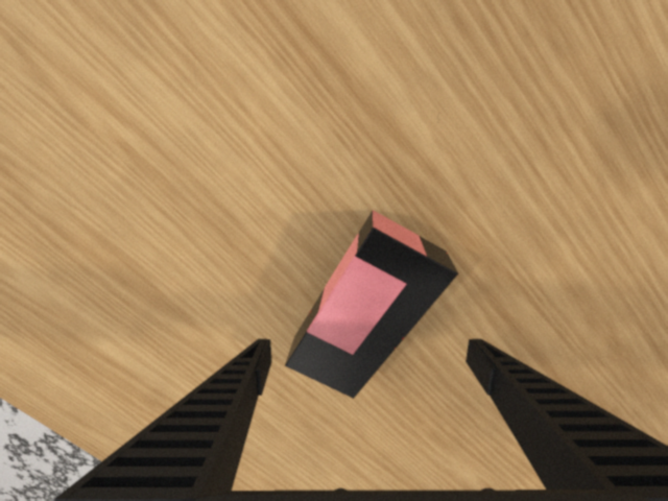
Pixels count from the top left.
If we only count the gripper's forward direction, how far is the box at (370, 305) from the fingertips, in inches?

0.4 in

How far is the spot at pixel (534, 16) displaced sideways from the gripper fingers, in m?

0.066 m right

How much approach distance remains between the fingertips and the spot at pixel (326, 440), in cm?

6.2 cm

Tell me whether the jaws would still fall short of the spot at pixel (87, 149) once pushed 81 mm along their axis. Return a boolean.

false

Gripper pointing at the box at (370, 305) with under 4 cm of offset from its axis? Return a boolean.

true

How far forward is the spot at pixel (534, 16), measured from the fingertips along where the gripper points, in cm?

1.3 cm

